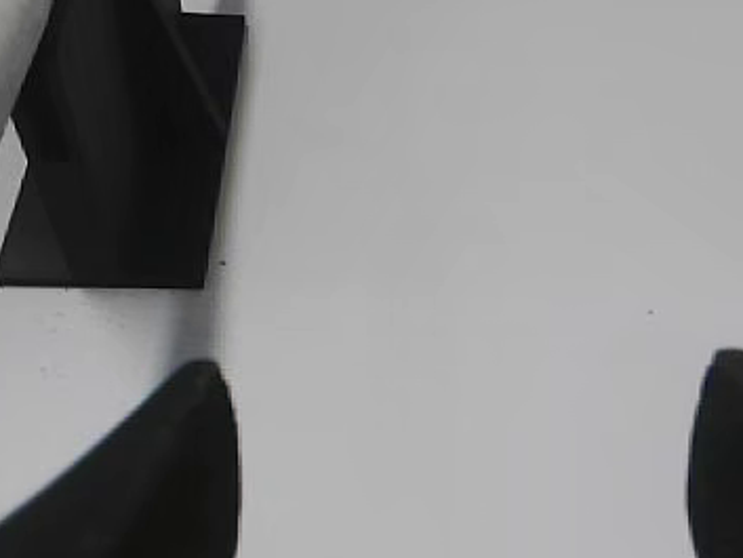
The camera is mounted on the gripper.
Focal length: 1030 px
[request] gripper pushed 39 cm where it points... still short of the black stand seen at [125, 106]? Reply YES or NO.
[reply] NO
[request] Lateral shift needed to align the end effector with the black stand seen at [125, 106] (centimetres)?
[reply] left by 13
